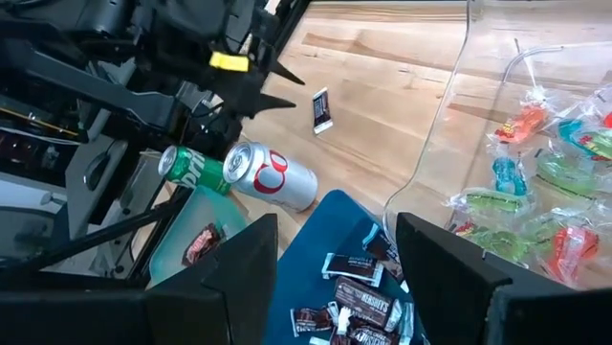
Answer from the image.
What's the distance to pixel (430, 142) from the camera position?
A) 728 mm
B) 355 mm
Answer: B
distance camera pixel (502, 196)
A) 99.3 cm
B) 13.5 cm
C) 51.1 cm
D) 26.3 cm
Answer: D
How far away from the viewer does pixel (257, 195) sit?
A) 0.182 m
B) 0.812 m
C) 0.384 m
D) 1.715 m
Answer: C
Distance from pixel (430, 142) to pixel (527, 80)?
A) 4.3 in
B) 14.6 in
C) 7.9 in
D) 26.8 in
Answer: A
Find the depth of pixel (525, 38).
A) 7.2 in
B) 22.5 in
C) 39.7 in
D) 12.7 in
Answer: D
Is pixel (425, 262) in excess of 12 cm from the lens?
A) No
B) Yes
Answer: A
